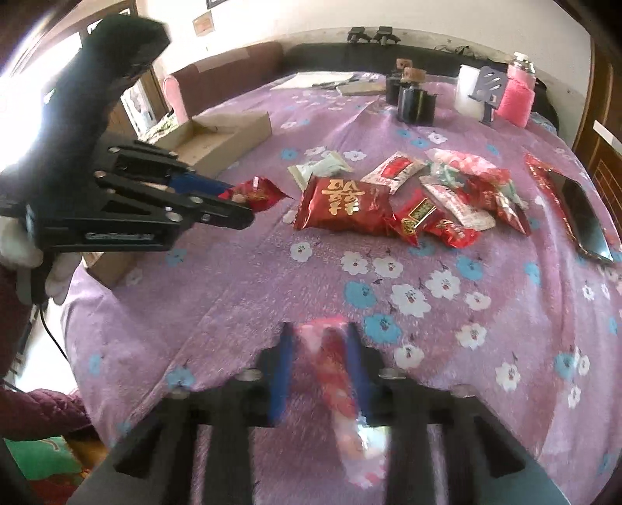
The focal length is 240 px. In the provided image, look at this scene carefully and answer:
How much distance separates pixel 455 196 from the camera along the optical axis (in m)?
0.18

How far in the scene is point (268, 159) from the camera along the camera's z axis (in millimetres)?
262

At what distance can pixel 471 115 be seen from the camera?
0.31 metres

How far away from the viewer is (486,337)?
120 millimetres

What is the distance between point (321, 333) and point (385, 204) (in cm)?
11.5

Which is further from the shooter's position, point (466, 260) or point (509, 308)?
point (466, 260)

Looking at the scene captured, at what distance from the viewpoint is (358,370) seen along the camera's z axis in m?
0.08

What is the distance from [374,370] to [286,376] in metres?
0.03

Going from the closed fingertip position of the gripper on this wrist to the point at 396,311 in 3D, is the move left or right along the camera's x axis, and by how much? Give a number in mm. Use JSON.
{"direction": "right", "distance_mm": 48}

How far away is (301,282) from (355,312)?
0.137 ft

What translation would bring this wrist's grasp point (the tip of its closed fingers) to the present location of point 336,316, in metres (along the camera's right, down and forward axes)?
(0.011, -0.007, 0.014)

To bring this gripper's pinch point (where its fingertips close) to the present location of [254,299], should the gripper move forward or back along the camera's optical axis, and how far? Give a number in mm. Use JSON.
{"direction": "forward", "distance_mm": 27}

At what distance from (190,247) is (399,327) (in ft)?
0.59

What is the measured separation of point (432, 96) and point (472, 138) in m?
0.08

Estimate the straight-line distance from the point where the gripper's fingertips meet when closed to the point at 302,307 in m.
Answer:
0.03

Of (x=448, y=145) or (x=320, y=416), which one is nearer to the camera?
(x=320, y=416)

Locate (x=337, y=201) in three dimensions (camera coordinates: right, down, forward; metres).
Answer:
(0.016, -0.050, 0.176)

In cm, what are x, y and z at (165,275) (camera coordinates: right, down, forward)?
(-13.0, 0.7, 17.7)

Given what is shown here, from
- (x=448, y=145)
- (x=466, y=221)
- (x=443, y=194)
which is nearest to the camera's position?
(x=466, y=221)

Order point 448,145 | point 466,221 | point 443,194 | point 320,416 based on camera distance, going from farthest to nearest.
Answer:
point 448,145 → point 443,194 → point 466,221 → point 320,416

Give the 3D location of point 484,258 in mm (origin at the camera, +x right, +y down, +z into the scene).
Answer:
(129, -7, 152)

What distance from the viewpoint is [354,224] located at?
0.575 feet

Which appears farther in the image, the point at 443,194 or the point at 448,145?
the point at 448,145

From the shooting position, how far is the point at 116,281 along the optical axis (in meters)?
0.18

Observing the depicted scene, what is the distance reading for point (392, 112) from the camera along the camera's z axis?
1.029 feet

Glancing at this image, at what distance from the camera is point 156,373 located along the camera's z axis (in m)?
0.13

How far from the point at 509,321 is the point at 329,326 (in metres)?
0.12
